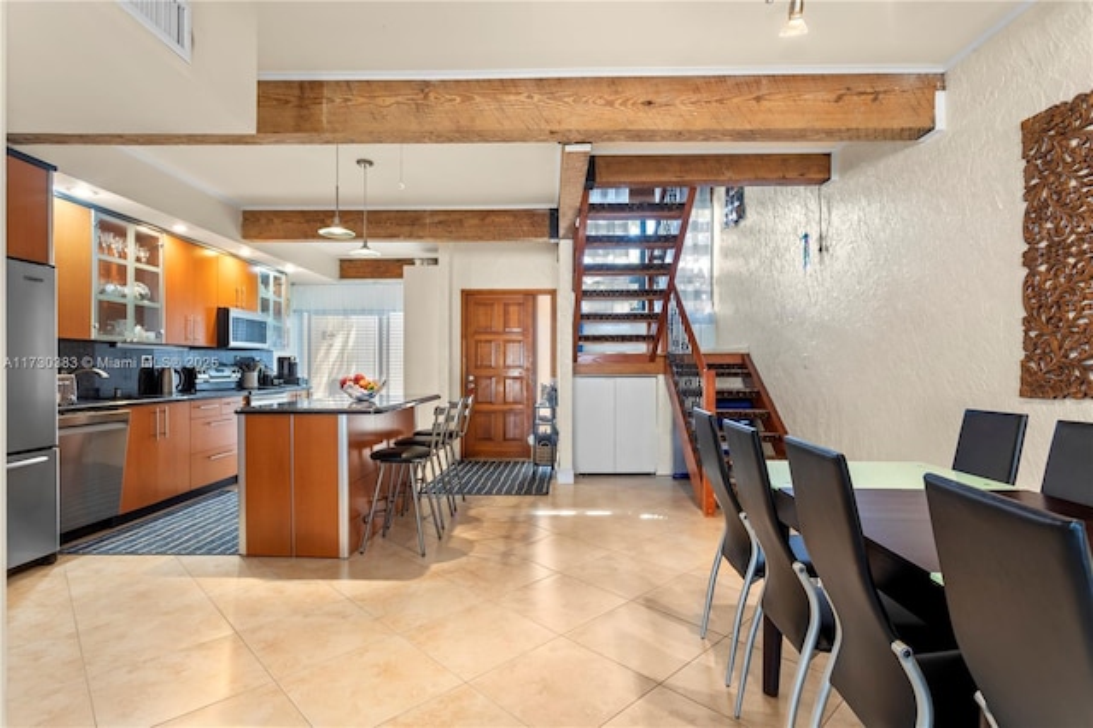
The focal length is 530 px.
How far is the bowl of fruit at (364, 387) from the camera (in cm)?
385.2
